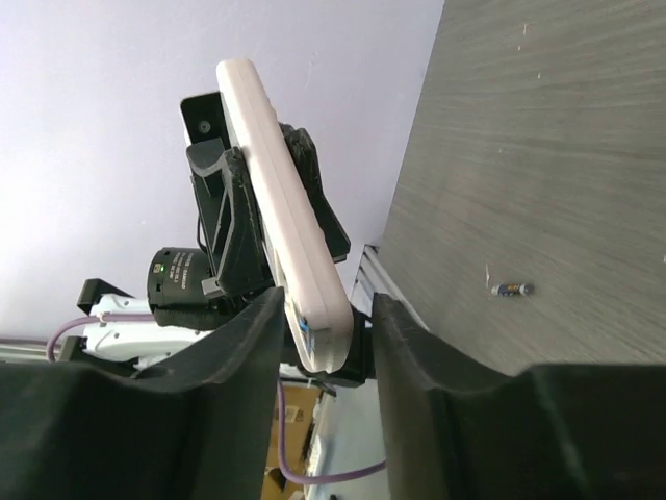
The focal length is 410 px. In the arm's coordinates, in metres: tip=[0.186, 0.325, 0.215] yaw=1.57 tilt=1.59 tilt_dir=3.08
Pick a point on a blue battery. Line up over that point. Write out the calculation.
Blue battery: pixel (510, 289)
Spot straight below the gripper: right of the image
Offset right in the image ≈ -0.105 m
Offset up in the image ≈ 0.123 m
Image right, in the arm's axes = (cos(yaw), sin(yaw)) = (cos(1.57), sin(1.57)) = (0.001, 1.000)
Image up, in the arm's axes = (-sin(yaw), cos(yaw)) = (-1.000, 0.001)
Move = offset right × image right + offset up × image up = -0.105 × (0.001, 1.000) + 0.123 × (-1.000, 0.001) = (-0.123, -0.105) m
New position = tip + move = (0.186, 0.325) + (-0.123, -0.105) = (0.063, 0.220) m
Length of the move = √((-0.123)² + (-0.105)²) = 0.162 m
Lined up already (within 0.02 m)? 0.162 ≥ 0.02, so no
